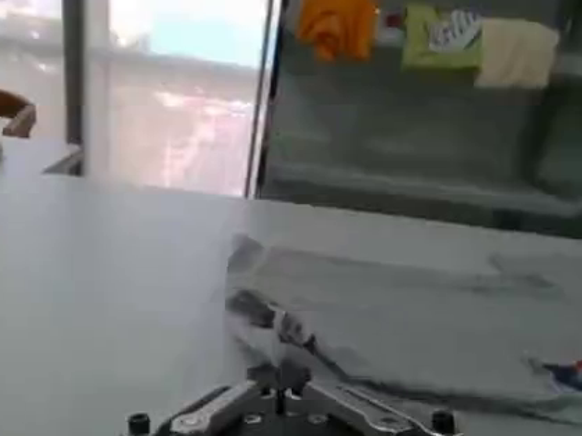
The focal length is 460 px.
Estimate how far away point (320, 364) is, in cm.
34.1
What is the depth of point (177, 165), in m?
1.825
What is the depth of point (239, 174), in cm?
182.0
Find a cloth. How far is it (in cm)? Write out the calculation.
Position in the image: (335, 29)
Edge pixels: (297, 30), (374, 30)
Span in pixels = 374 − 297 = 77 px
Real span ≈ 18.3 cm
Distance = focal length × real span / span in pixels = 460 × 18.3 / 77 = 109.3 cm
